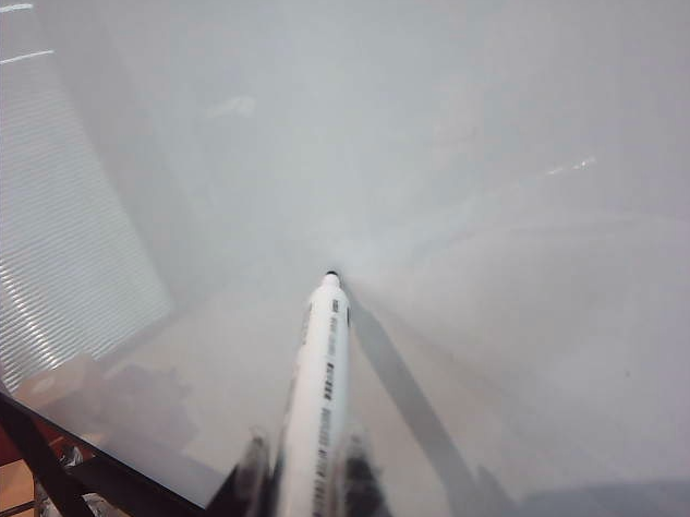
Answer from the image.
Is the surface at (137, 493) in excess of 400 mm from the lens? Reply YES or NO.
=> YES.
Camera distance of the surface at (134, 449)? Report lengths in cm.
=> That's 50.7 cm.
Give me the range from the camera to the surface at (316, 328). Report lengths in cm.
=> 13.8 cm or so.
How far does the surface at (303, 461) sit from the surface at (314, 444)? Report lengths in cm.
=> Roughly 0.5 cm.
